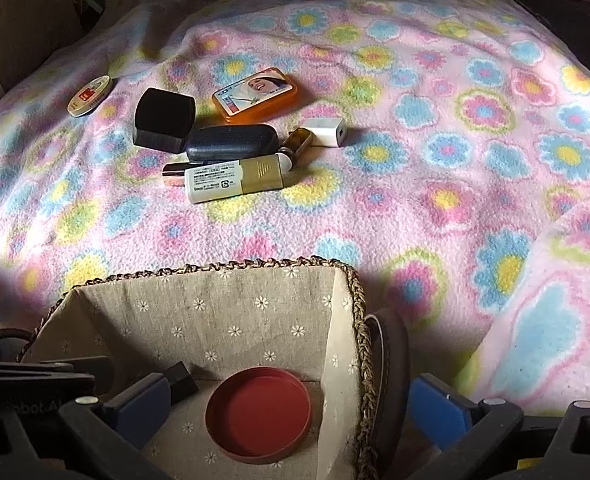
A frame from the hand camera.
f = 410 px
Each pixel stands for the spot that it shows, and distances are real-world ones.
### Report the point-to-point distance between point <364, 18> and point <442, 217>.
38.9 centimetres.

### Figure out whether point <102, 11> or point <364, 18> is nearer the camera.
Point <364, 18>.

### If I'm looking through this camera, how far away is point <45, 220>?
36.6 centimetres.

